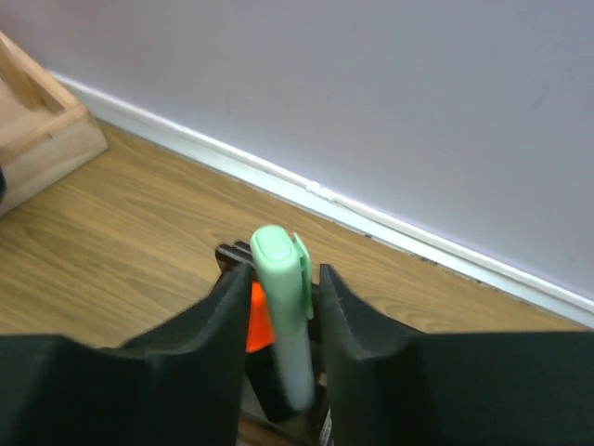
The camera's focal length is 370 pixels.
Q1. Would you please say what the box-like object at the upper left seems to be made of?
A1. It seems to be made of light-coloured wood.

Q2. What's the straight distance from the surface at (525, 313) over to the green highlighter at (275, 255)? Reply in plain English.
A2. Measured point to point, the surface at (525, 313) and the green highlighter at (275, 255) are 0.321 meters apart.

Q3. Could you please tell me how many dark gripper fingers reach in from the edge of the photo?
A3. There are two dark gripper fingers.

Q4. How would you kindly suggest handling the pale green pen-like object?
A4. Grip its sides gently and lift upward.

